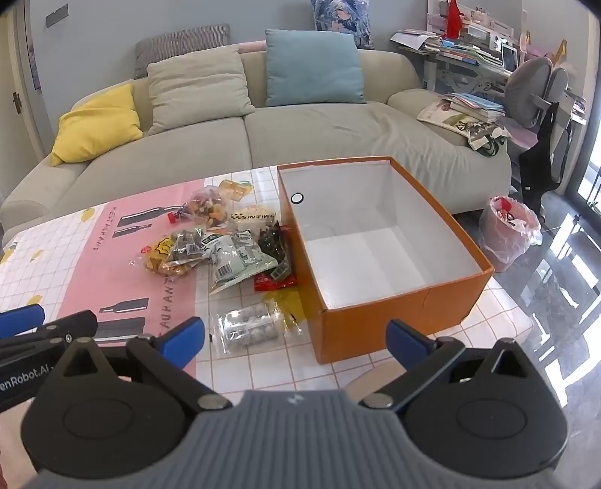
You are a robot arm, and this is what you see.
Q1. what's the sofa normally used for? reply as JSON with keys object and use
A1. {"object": "sofa", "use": "sitting or lounging"}

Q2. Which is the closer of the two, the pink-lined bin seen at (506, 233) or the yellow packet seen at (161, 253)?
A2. The yellow packet

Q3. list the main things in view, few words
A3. Sofa, cushions, open box, snack packets, tablecloth, cluttered desk, chair, trash bin, robot grippers

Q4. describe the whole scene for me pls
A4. Two dark robot grippers with blue tips reach over a table covered with a white and pink patterned cloth. A pile of small packaged items sits next to an open, empty box with a white interior. Behind the table are a beige sofa with cushions, a cluttered desk and a shiny tiled floor.

